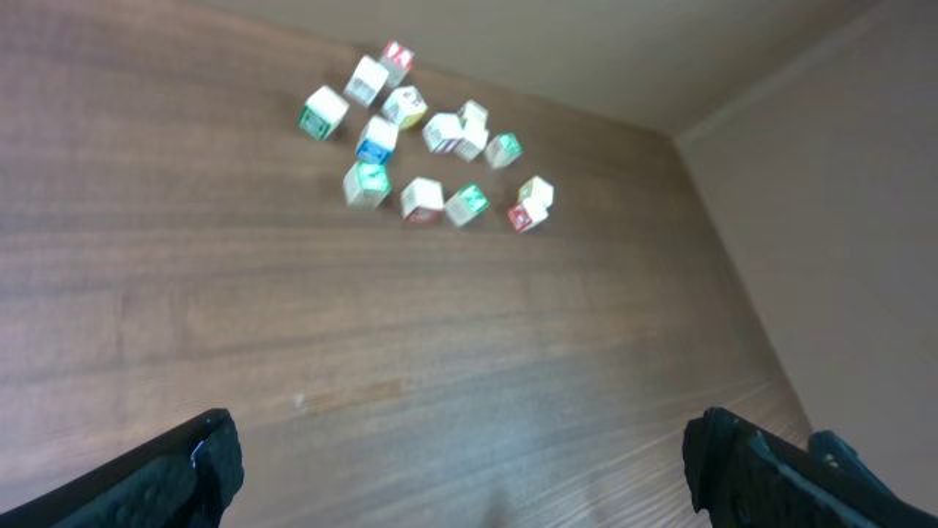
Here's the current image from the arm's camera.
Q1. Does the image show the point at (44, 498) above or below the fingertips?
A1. below

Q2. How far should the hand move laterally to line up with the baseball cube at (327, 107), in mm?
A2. left: 130 mm

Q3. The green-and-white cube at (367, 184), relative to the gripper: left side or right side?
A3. left

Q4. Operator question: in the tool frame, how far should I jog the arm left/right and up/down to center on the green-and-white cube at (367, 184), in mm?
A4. left: 92 mm; down: 51 mm

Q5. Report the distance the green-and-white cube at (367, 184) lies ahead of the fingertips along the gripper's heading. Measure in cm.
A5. 34.5 cm

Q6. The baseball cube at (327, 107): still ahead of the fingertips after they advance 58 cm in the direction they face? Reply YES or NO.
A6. NO

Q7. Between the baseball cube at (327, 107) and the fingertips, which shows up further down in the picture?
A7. the fingertips

